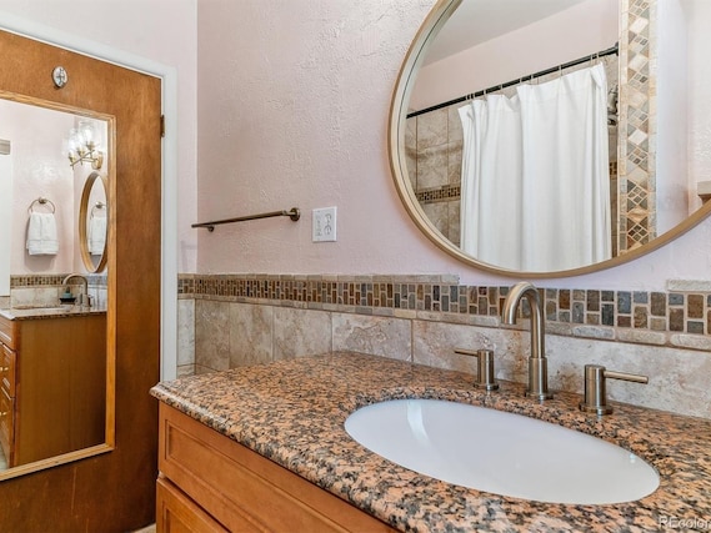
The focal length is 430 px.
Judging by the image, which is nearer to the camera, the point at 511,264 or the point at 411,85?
the point at 511,264

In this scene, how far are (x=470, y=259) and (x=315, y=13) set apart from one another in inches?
41.4

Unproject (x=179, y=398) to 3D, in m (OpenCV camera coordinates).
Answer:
(-0.35, 0.26, 0.84)

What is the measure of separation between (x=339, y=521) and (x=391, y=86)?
43.0 inches

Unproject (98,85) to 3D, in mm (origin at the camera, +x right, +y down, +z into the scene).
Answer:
(-1014, -713, 1664)

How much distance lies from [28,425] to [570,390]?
175 centimetres

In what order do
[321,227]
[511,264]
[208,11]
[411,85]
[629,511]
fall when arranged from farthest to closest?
[208,11]
[321,227]
[411,85]
[511,264]
[629,511]

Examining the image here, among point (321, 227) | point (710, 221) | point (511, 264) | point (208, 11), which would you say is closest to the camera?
point (710, 221)

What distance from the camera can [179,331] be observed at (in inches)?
75.9

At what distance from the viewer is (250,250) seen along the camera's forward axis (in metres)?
1.70

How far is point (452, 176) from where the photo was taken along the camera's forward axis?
1.10m

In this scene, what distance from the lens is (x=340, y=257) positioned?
136cm

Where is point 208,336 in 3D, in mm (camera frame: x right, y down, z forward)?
(-659, 312, 1902)

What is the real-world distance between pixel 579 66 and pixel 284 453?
93 centimetres

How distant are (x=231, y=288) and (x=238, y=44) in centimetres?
104

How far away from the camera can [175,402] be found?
2.76ft

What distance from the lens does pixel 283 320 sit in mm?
1535

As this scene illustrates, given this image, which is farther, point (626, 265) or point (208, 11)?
point (208, 11)

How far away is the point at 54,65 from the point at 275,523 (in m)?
1.77

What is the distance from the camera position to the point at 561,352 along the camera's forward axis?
35.8 inches

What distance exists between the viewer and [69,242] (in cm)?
160

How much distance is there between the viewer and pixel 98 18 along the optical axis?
1695mm

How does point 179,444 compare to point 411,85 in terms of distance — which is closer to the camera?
point 179,444
